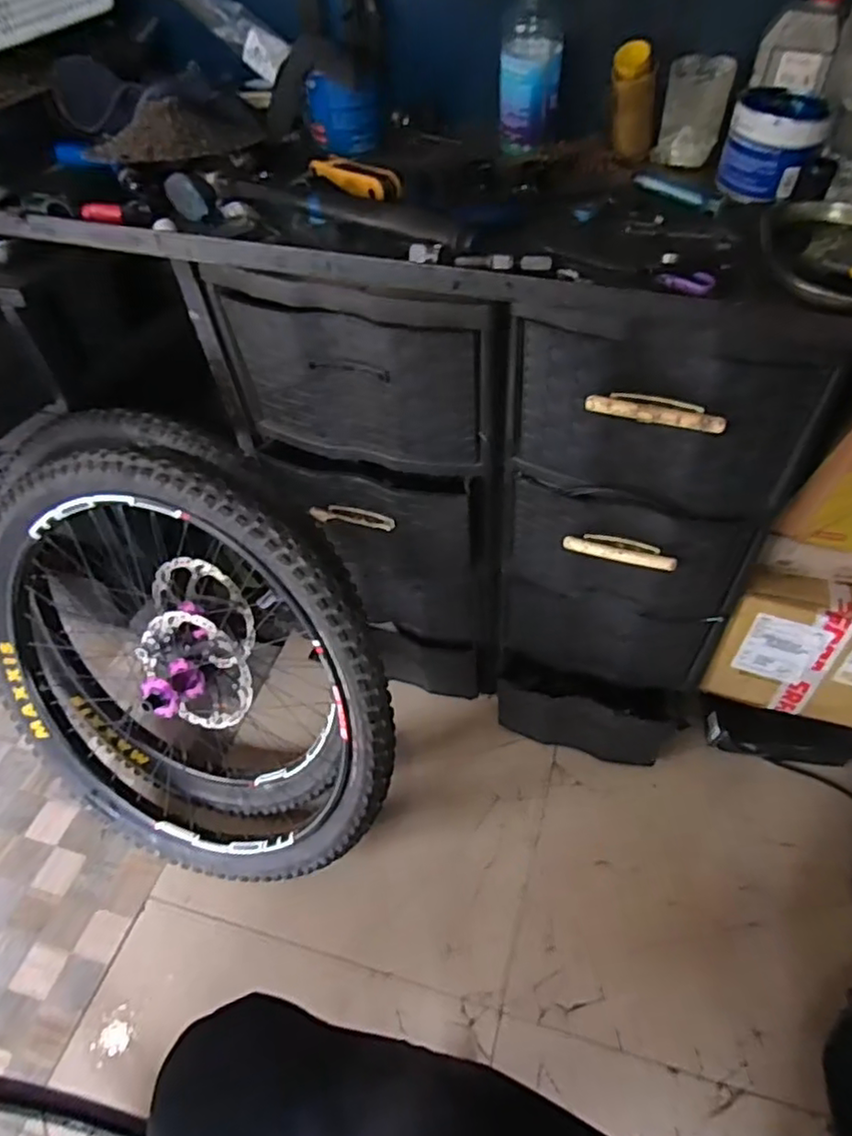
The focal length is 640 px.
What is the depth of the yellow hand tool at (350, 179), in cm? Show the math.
Opposite edges: (309, 168), (402, 190)
Actual size parallel to the image plane ≈ 11.2 cm
Size in pixels = √((402 - 309)² + (190 - 168)²) = 96 px
Distance from the camera = focal length · actual size / size in pixels = 640 · 11.2 / 96 = 74.7 cm
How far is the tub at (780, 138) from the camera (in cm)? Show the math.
Opposite edges: (784, 88), (753, 203)
Actual size parallel to the image plane ≈ 13.6 cm
Size in pixels = √((784 - 753)² + (203 - 88)²) = 119 px
Distance from the camera = focal length · actual size / size in pixels = 640 · 13.6 / 119 = 73.1 cm
